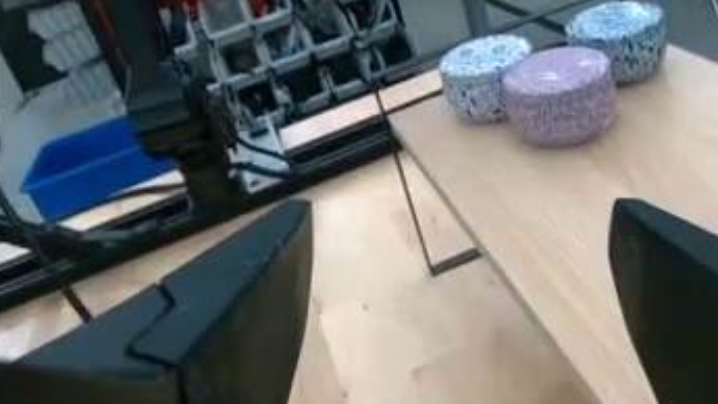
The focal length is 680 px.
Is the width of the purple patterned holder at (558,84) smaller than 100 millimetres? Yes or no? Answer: Yes
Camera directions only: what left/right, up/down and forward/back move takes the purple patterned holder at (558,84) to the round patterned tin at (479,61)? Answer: Left 36 millimetres, up 17 millimetres, forward 61 millimetres
